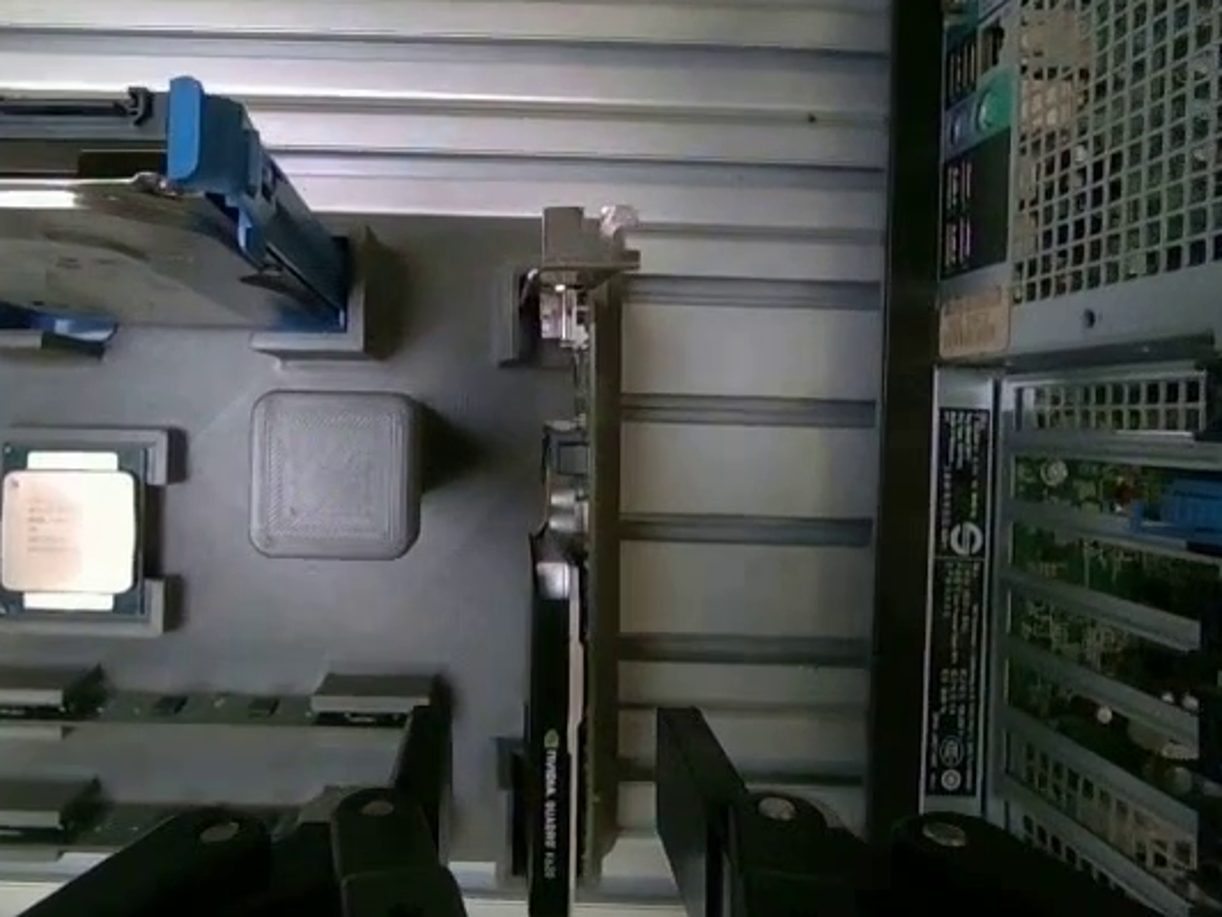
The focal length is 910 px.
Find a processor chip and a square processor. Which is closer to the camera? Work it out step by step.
Processor chip: at (70, 529), depth ~ 27.7 cm
Square processor: at (336, 456), depth ~ 15.3 cm
Compare the depths: 15.3 < 27.7
Answer: square processor
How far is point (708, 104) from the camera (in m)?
0.30
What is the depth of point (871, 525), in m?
0.30
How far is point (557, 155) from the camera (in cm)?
30.4
